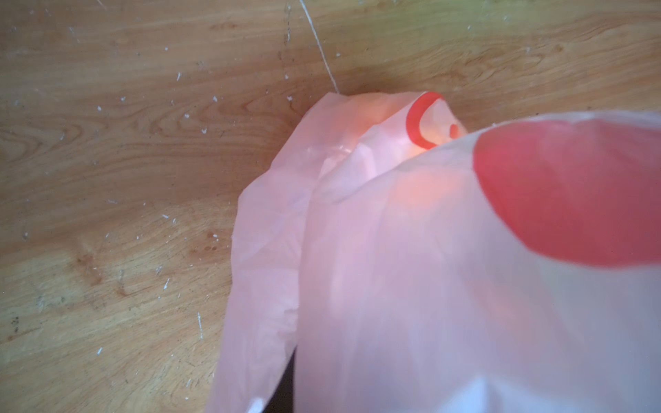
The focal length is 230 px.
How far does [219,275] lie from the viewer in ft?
0.663

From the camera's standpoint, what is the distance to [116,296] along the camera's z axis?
18.7 cm

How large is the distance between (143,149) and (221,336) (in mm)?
163

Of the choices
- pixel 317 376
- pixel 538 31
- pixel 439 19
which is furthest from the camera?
pixel 538 31

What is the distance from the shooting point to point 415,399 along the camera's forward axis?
0.344 feet

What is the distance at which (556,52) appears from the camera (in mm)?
276

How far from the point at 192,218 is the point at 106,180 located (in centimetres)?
7.0

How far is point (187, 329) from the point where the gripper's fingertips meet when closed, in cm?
16.9

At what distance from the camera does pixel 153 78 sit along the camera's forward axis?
0.193 metres

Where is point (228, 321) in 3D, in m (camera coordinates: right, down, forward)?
(-0.090, 0.097, 0.198)

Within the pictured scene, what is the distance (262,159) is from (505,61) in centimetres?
28.7

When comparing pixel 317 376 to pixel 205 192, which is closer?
pixel 317 376

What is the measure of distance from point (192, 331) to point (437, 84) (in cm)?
32.2

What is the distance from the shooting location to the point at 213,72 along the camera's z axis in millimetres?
203

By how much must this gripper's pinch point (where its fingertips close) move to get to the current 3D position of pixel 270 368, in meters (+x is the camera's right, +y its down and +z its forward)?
(-0.051, 0.078, 0.093)

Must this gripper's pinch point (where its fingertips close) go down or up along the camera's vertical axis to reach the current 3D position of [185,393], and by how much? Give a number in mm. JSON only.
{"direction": "down", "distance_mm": 103}

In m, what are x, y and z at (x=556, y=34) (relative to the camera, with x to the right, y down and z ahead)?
(0.268, -0.187, 0.277)

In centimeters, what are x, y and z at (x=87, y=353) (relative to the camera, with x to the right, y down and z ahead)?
(-19.5, 11.4, 18.3)

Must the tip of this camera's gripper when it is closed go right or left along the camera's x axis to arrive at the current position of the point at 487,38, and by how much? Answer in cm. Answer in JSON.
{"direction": "right", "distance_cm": 17.2}

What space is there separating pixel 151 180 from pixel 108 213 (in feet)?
0.132

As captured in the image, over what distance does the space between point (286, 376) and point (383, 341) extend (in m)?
0.058

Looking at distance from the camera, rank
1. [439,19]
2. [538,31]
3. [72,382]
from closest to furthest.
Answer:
[72,382]
[439,19]
[538,31]

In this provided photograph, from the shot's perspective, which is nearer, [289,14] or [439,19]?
[289,14]

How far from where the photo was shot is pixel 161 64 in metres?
0.195

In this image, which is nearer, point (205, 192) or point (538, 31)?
point (205, 192)

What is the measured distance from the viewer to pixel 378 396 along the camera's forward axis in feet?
0.197

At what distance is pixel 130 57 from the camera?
7.49 inches
